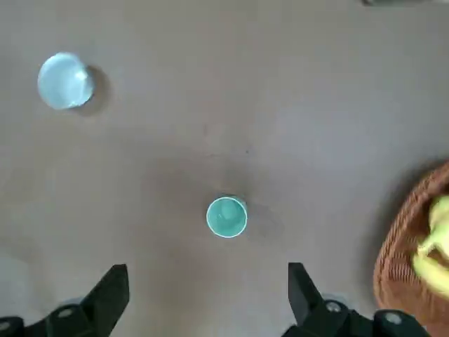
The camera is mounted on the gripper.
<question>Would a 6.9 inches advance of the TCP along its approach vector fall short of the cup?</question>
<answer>Yes</answer>
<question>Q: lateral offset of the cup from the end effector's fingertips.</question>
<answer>Something like 0.3 inches right.</answer>
